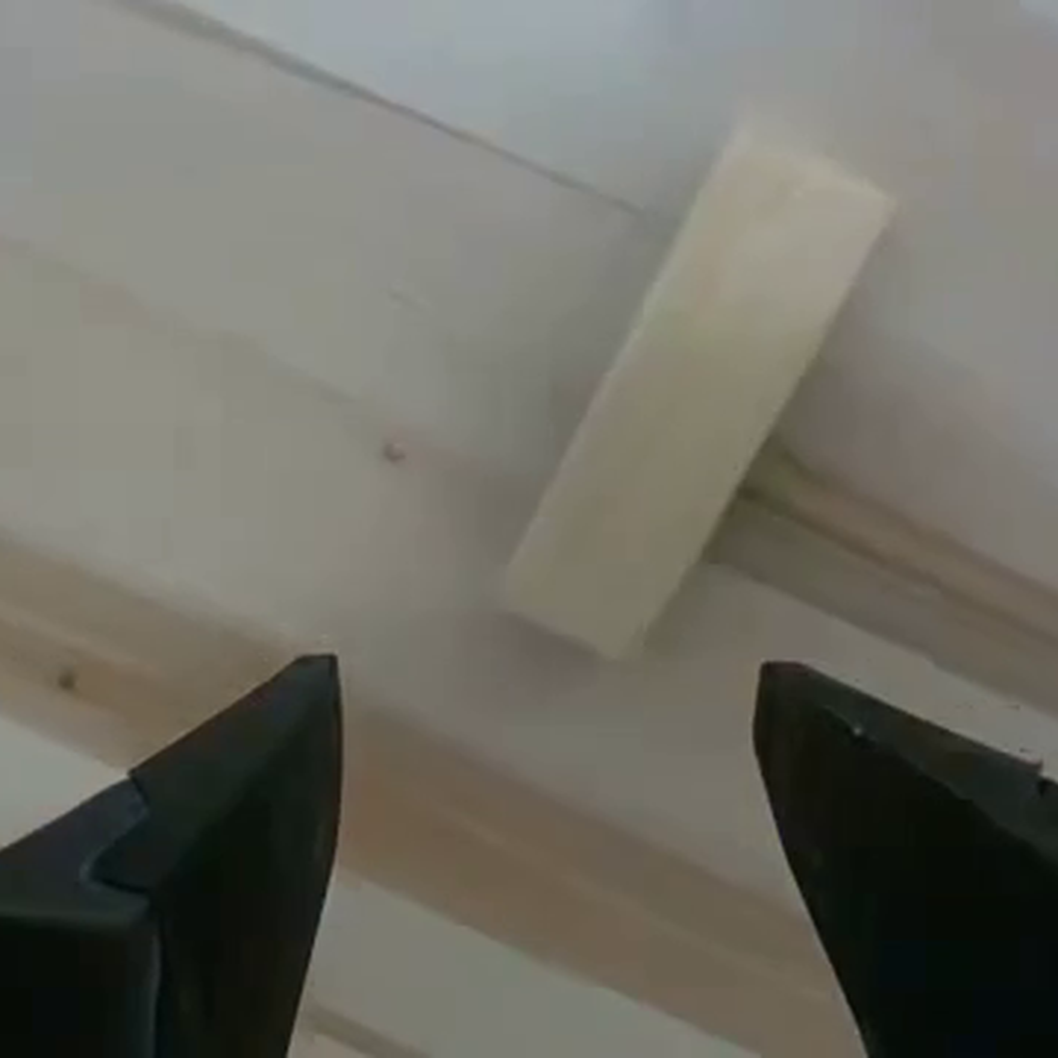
Question: For this image, determine the depth of the tan block at <697, 383>.
Answer: 15.0 centimeters.

Question: Compared to 1 centimeter, is the tan block at <697, 383> wider? Return a boolean.
Answer: true

Question: The tan block at <697, 383> — real length?
Answer: It's about 8.5 centimeters long.

